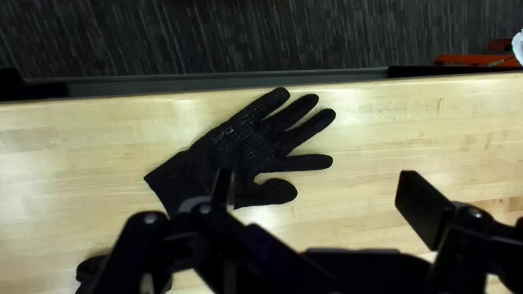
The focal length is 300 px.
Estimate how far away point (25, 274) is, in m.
0.370
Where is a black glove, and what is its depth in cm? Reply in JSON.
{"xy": [247, 145], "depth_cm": 34.3}
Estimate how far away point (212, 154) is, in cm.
34.0
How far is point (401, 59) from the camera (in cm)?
121.6
